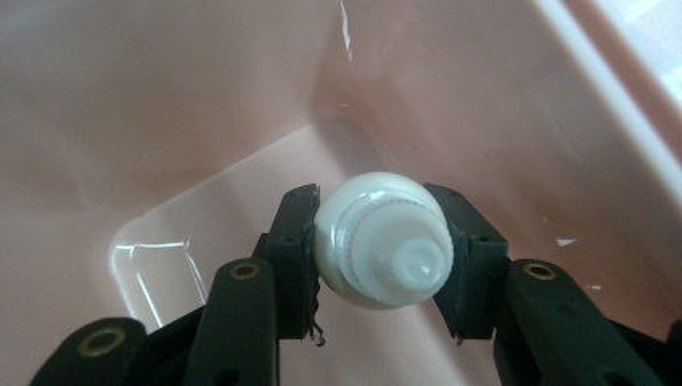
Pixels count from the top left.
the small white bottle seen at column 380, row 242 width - 30 millimetres.
